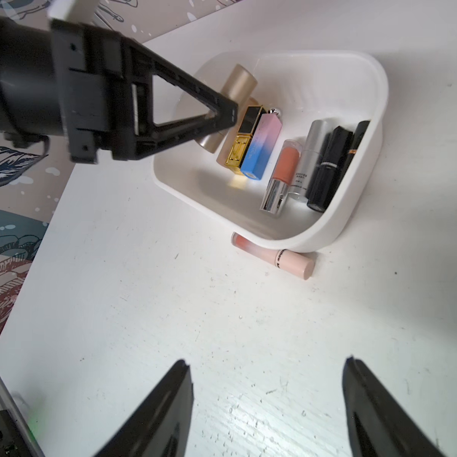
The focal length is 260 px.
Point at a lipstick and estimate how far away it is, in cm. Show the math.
Position in the image: (276, 194)
Endpoints: (269, 214), (294, 140)
Size in the image = sqrt((294 - 269)^2 + (214 - 140)^2) = 78 px
True size: about 7.8 cm
Depth = focal length * true size / size in the image = 260 * 7.8 / 78 = 26.0 cm
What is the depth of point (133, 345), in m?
0.319
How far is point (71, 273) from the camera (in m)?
0.445
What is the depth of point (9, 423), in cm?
38.9
